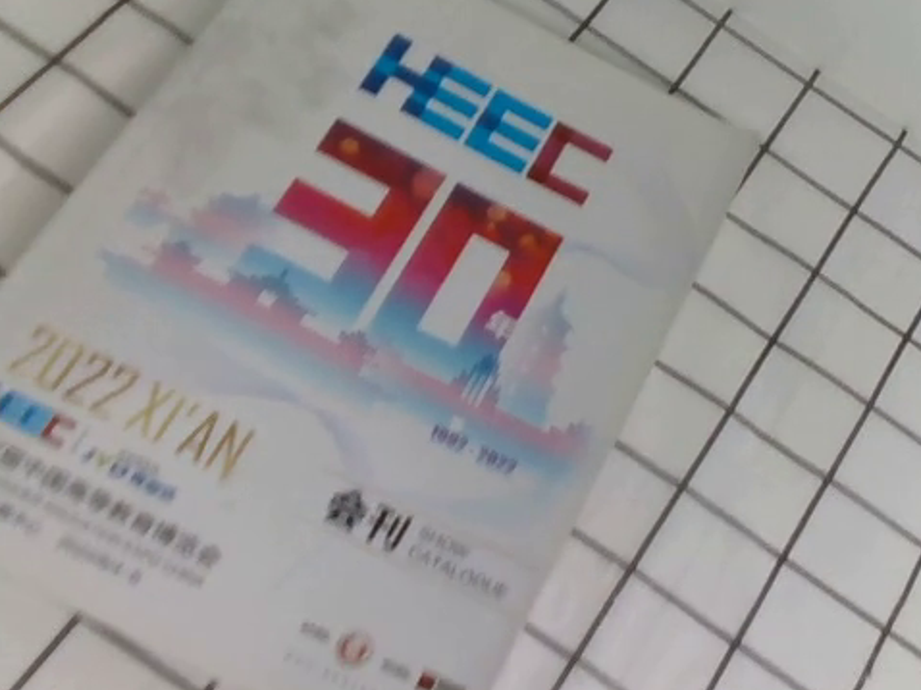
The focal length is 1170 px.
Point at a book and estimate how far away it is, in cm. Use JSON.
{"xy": [355, 334], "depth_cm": 43.3}
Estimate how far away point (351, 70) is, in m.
0.472
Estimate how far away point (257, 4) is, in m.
0.472
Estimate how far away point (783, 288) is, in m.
0.501
